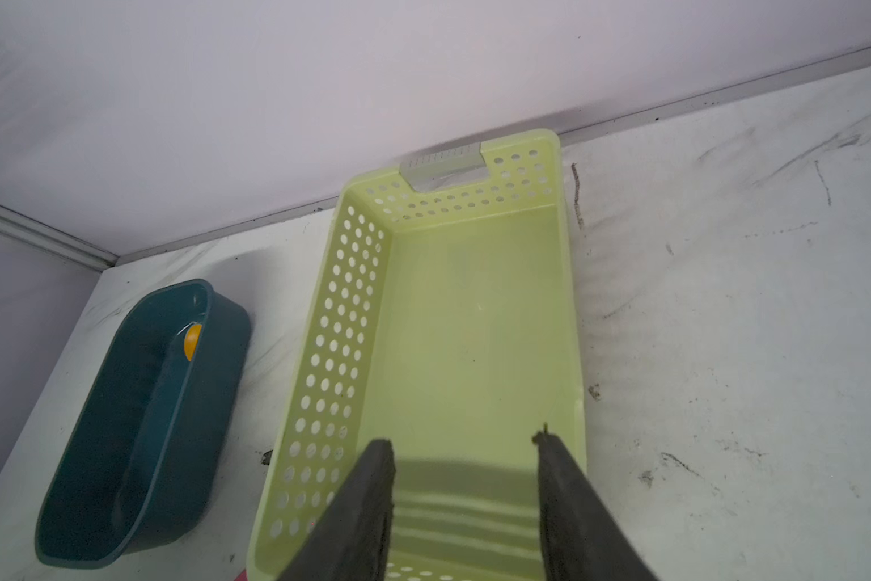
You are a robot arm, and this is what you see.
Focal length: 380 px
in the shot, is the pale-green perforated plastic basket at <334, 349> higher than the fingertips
Yes.
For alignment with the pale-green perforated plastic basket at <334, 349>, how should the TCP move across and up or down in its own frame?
10 cm left, 14 cm down.
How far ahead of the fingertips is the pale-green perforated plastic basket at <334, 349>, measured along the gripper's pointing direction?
19 cm.
